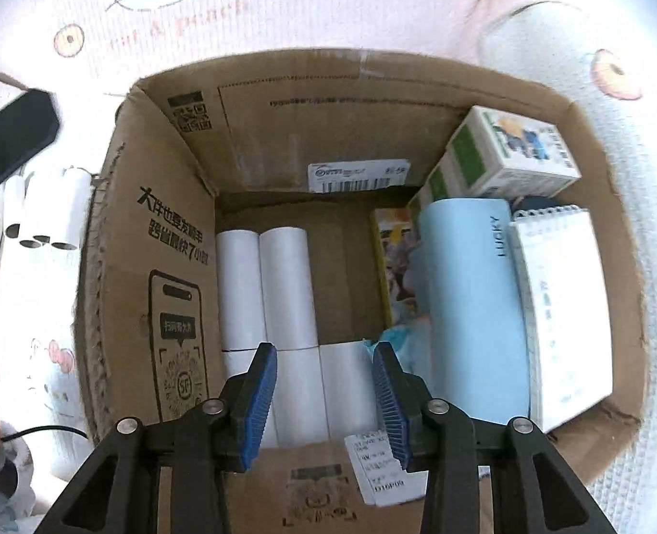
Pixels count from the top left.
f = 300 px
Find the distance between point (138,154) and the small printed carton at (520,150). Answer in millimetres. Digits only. 228
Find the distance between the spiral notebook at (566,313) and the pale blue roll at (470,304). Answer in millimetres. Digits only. 67
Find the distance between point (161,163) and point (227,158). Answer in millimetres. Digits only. 64
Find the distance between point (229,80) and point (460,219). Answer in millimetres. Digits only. 167
